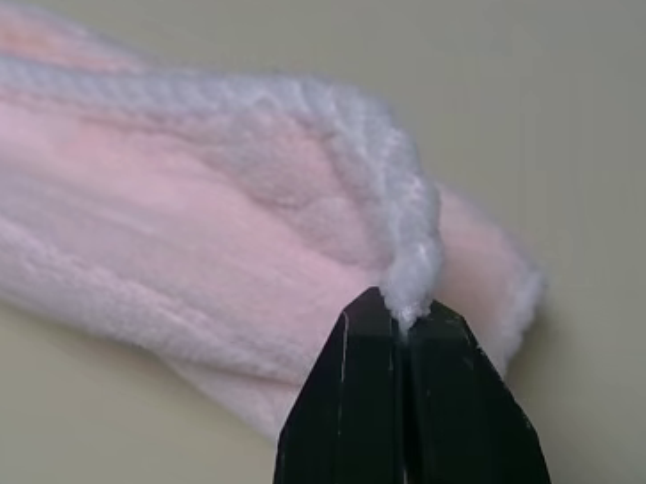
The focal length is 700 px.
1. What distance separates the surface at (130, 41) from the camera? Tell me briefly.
Roughly 30.0 cm from the viewpoint.
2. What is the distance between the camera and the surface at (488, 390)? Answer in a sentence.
I'd say 9.6 cm.
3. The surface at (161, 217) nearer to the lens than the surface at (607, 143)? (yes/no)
yes
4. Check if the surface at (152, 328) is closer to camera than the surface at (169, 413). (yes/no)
yes
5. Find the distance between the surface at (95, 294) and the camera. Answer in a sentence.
It's 18.3 cm away.
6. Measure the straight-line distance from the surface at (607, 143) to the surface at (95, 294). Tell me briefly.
Around 20.2 cm.
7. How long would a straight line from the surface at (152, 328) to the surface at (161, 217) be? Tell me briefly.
~2.8 cm
